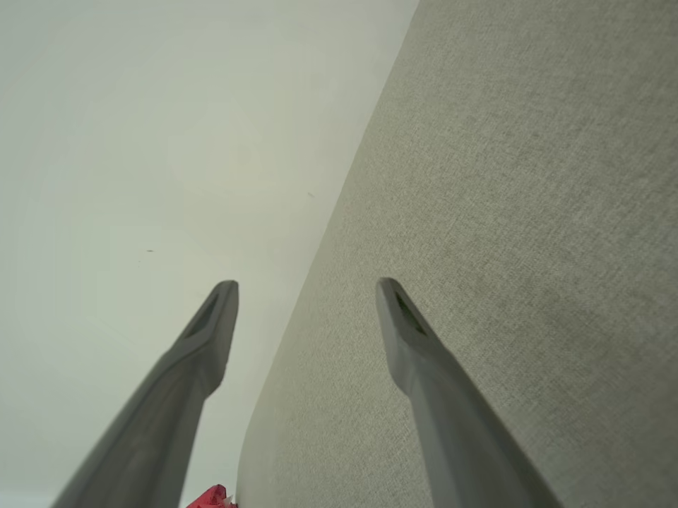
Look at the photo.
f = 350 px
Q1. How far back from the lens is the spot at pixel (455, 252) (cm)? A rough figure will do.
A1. Maybe 20 cm.

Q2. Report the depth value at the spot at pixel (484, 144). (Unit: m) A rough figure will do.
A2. About 0.20 m.

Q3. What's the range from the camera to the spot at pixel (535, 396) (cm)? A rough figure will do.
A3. About 14 cm.

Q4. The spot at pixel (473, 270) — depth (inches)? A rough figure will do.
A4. Around 7 in.

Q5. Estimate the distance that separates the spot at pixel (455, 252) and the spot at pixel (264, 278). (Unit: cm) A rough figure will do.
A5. Best guess: 54 cm.

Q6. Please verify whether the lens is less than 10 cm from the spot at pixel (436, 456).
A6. Yep

